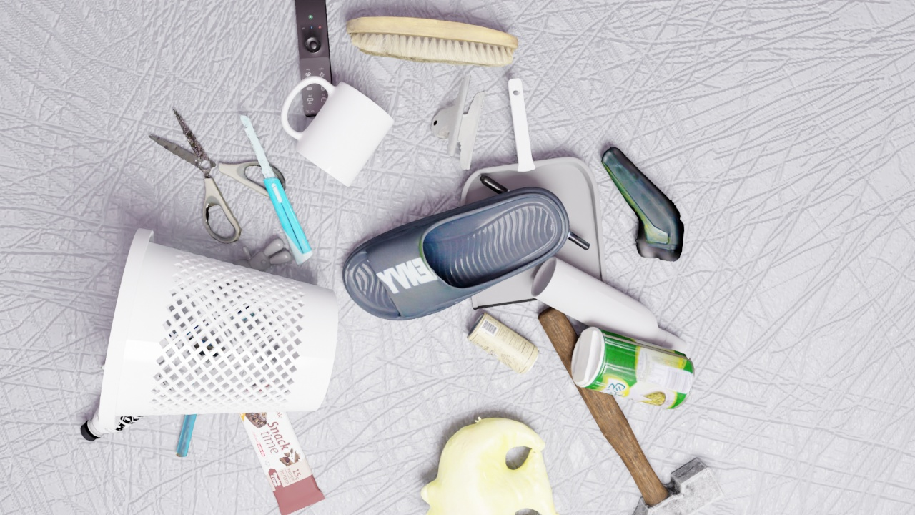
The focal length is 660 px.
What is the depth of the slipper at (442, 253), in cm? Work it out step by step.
Edge pixels: (347, 292), (567, 212)
Actual size parallel to the image plane: about 25.9 cm
Size in pixels = sqrt((567 - 347)^2 + (292 - 212)^2) = 234 px
Distance = focal length * actual size / size in pixels = 660 * 25.9 / 234 = 73.1 cm
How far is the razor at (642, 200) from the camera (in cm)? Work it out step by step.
Edge pixels: (617, 147), (664, 260)
Actual size parallel to the image plane: about 14.3 cm
Size in pixels = sqrt((664 - 617)^2 + (260 - 147)^2) = 122 px
Distance = focal length * actual size / size in pixels = 660 * 14.3 / 122 = 77.4 cm
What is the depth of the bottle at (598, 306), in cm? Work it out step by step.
Edge pixels: (536, 272), (685, 352)
Actual size parallel to the image plane: about 19.7 cm
Size in pixels = sqrt((685 - 536)^2 + (352 - 272)^2) = 169 px
Distance = focal length * actual size / size in pixels = 660 * 19.7 / 169 = 76.9 cm
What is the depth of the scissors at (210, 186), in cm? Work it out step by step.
Edge pixels: (173, 109), (233, 242)
Actual size parallel to the image plane: about 17.0 cm
Size in pixels = sqrt((233 - 173)^2 + (242 - 109)^2) = 146 px
Distance = focal length * actual size / size in pixels = 660 * 17.0 / 146 = 76.8 cm
